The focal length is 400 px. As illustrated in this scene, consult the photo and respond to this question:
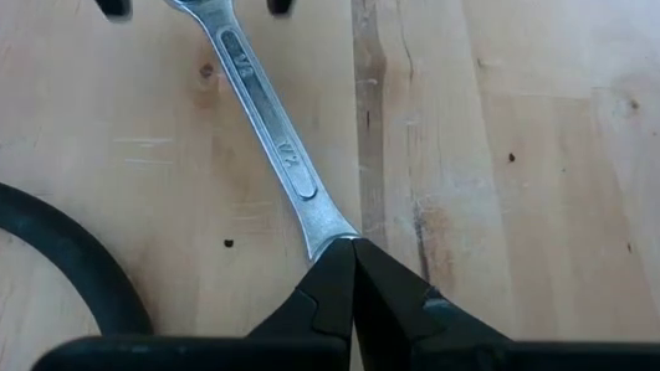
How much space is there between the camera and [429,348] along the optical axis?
0.183ft

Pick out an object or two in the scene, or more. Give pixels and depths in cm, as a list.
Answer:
- silver wrench (269,125): 11.1 cm

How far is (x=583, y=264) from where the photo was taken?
11.7 cm

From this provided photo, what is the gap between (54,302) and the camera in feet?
0.30

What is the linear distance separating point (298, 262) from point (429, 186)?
0.04m

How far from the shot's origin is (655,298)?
116 mm

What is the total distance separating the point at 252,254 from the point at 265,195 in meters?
0.02

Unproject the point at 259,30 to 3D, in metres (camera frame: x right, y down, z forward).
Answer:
(-0.022, -0.049, 0.125)

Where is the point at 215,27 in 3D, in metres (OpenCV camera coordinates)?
(-0.034, -0.047, 0.117)

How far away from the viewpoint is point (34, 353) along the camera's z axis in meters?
0.09

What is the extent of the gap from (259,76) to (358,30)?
4.0cm

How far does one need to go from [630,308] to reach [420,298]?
0.266 ft

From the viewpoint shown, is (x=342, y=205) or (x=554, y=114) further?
(x=554, y=114)

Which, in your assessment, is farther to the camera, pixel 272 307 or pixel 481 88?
pixel 481 88

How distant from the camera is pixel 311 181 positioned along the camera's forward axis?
0.349ft

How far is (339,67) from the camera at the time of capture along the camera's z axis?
0.12 m

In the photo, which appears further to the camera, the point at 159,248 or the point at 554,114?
the point at 554,114

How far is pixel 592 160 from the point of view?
129mm
